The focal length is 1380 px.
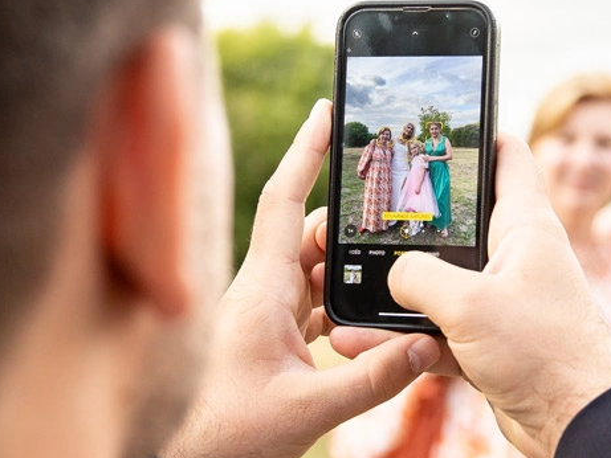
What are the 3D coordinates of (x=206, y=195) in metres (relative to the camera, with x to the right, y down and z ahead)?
(-0.06, -0.02, 0.88)

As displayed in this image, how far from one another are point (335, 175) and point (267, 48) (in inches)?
1786

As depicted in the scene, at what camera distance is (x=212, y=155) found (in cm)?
90

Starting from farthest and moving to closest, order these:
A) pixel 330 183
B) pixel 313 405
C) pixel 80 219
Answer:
pixel 330 183, pixel 313 405, pixel 80 219

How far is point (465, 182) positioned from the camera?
180cm

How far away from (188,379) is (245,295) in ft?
2.50

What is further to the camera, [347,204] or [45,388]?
[347,204]

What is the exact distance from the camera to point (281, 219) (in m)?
1.72

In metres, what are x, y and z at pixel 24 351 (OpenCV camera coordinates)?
(-0.16, 0.07, 0.78)

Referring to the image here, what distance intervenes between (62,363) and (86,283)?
1.9 inches

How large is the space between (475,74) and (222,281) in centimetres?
102

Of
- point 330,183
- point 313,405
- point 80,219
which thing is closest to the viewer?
point 80,219

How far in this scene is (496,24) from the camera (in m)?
1.94

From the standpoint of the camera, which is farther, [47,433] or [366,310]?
[366,310]

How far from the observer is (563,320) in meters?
1.31

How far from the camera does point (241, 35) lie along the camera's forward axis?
1876 inches

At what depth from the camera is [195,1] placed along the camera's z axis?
0.84 metres

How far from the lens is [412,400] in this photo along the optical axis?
4.01m

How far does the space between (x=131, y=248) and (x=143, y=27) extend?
13cm

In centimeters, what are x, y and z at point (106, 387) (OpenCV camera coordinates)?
(-12, 10, 84)

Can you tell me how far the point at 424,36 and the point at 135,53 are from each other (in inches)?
47.0

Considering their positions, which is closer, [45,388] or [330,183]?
[45,388]

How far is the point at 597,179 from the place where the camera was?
4.27m
